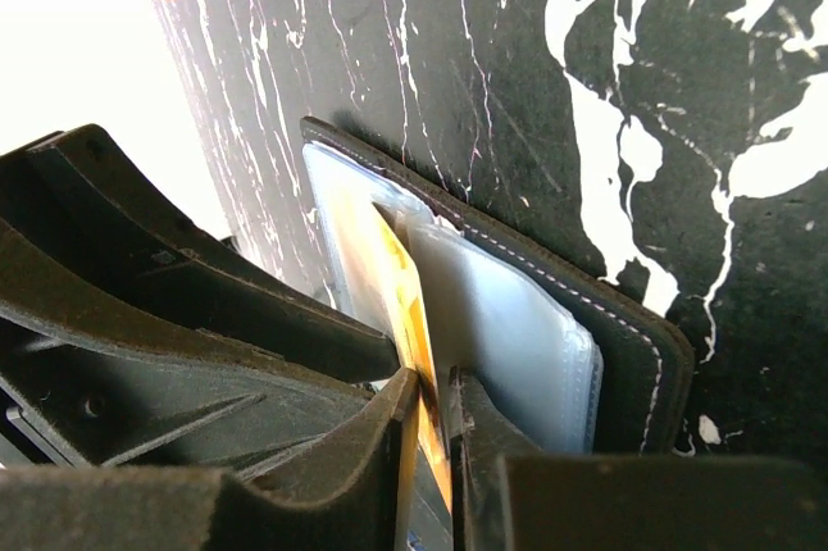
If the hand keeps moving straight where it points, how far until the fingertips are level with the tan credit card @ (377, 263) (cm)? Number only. 3.4
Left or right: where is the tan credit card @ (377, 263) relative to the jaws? left
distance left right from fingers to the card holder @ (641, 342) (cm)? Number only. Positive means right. 3.5
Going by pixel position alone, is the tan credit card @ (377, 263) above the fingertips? yes
